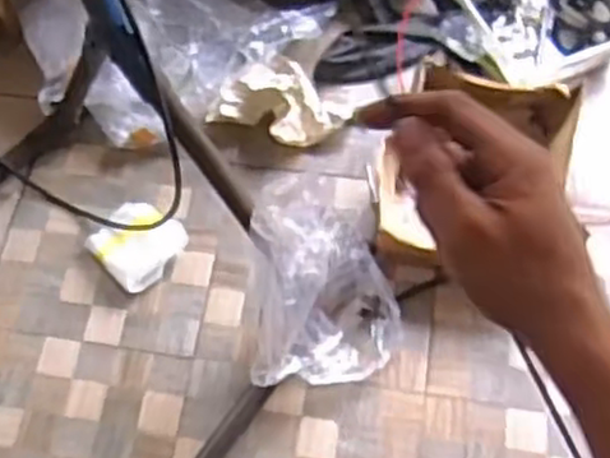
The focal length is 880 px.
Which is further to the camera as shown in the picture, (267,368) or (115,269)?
(115,269)

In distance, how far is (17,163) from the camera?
1.677m

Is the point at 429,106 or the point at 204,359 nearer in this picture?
the point at 429,106

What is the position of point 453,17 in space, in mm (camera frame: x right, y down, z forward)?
(299, -426, 1773)

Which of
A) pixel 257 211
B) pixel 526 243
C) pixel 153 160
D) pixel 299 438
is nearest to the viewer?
pixel 526 243

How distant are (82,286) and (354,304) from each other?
485 mm

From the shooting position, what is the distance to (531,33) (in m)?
1.801

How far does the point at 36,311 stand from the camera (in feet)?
5.125

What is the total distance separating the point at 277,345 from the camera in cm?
138.1

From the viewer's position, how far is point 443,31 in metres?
1.789

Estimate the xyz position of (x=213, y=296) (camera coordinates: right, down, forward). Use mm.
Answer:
(-162, 119, 1567)

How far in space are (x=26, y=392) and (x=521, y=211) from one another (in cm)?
127.3

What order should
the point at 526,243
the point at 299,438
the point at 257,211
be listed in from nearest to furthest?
the point at 526,243 < the point at 257,211 < the point at 299,438

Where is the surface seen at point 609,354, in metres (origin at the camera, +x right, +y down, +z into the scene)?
(0.134, 0.055, 0.400)

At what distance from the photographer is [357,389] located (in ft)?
4.881

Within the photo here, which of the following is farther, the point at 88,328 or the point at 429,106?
the point at 88,328

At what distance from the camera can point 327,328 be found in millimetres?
1487

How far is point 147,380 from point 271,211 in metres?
0.433

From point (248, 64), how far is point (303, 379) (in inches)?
24.75

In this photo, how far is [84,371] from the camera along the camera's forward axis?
1.523 metres

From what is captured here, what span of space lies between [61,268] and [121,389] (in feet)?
0.832

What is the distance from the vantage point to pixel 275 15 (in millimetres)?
1760

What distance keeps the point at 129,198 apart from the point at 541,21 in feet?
2.973
